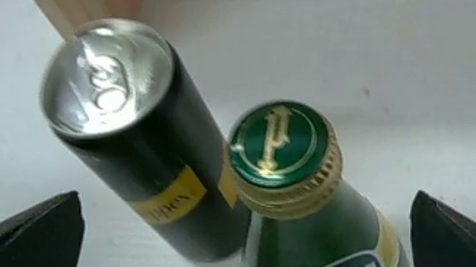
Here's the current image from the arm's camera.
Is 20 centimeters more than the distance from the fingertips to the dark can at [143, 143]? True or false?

true

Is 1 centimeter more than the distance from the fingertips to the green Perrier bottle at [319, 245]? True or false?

false

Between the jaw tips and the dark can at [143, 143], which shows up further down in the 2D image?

the jaw tips

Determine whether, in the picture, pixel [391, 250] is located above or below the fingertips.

below

